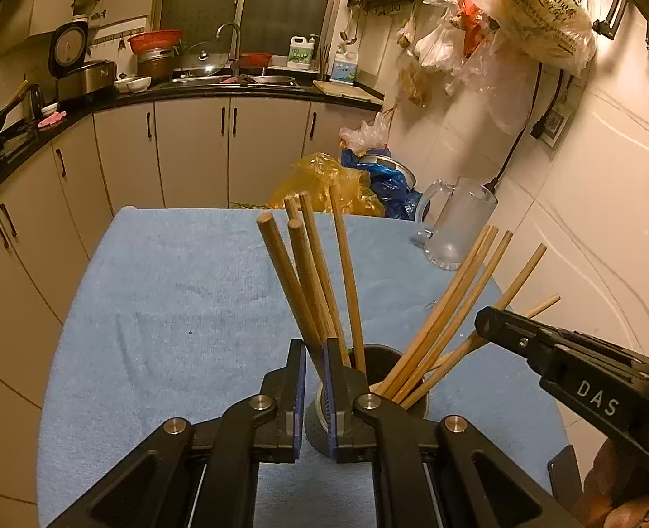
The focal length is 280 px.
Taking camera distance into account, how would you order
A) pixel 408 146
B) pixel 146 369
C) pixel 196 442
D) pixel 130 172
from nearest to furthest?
pixel 196 442 → pixel 146 369 → pixel 408 146 → pixel 130 172

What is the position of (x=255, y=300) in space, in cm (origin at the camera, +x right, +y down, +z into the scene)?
(-8.4, 4.4, 33.2)

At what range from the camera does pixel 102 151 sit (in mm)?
978

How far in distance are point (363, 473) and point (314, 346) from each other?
0.190 meters

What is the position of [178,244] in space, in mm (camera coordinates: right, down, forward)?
(-214, -31, 371)

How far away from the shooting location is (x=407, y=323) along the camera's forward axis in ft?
1.166

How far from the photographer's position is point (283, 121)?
115.6 cm

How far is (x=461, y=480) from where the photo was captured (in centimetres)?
4.5

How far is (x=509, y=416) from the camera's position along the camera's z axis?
10.70 inches

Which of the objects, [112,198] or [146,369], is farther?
[112,198]

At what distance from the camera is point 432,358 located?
0.576 feet

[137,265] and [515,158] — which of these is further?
[515,158]

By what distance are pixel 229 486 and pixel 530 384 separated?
456mm

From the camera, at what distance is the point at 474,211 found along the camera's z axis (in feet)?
1.260

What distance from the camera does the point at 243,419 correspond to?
69mm

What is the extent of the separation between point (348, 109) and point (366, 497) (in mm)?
1349

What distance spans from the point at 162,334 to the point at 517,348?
324 mm
